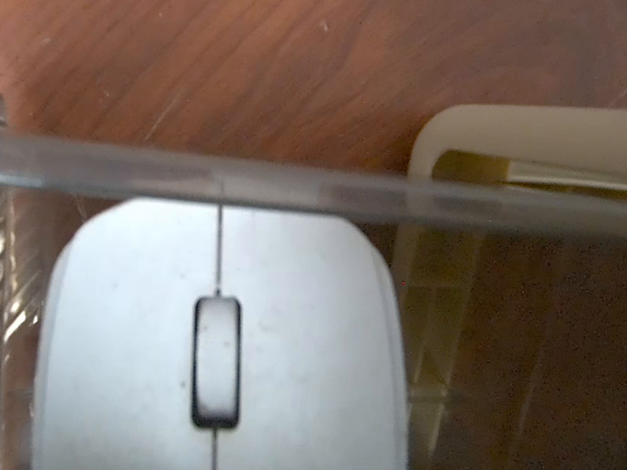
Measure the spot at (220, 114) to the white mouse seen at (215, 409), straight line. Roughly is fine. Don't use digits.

seven centimetres

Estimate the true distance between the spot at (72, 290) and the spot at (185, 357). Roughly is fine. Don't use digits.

two centimetres

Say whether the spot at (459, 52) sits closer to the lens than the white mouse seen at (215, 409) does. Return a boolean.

false

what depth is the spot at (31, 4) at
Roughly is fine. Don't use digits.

nine centimetres

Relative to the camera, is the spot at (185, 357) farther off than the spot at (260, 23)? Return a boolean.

false

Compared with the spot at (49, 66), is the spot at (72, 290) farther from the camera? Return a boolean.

false

